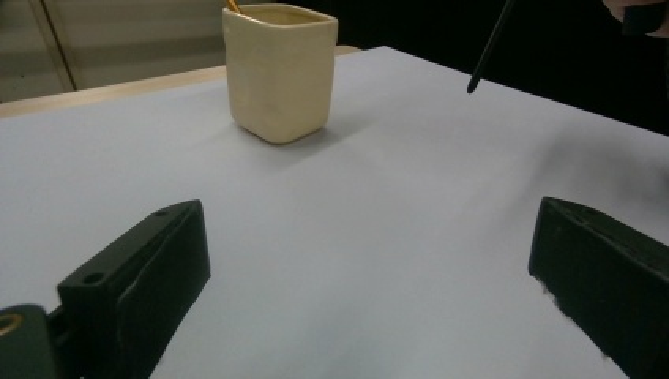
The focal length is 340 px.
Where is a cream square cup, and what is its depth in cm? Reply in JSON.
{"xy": [280, 37], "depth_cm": 26.9}
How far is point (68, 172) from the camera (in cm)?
26.9
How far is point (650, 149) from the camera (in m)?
0.419
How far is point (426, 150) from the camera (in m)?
0.360
